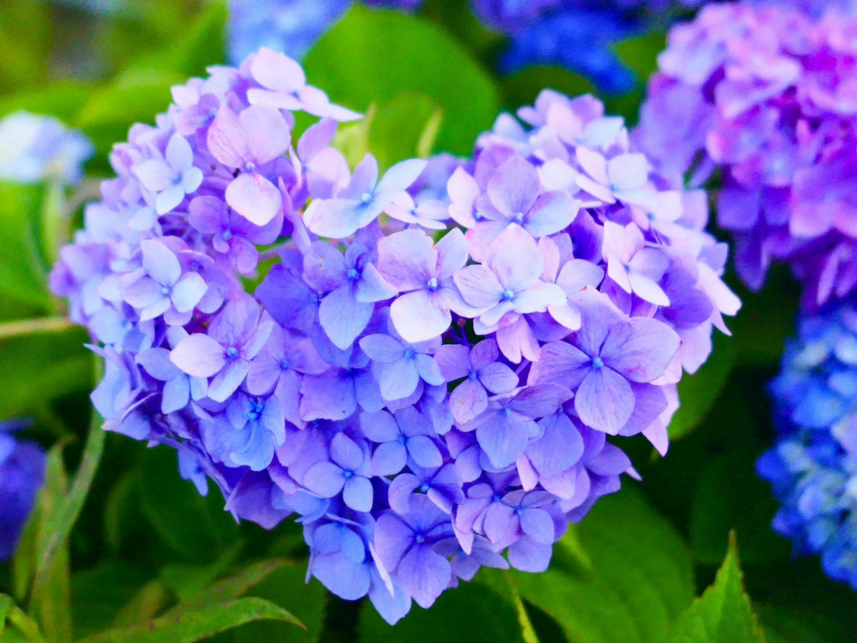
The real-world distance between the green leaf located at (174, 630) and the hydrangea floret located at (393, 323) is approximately 10.7 centimeters.
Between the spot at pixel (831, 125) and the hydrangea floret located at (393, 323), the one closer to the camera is the hydrangea floret located at (393, 323).
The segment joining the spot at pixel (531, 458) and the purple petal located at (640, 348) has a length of 3.6 centimeters.
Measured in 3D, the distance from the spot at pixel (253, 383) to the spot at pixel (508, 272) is 6.4 centimeters.
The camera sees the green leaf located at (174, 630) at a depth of 31.2 centimeters.
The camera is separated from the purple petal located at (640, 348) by 27.3 centimeters.
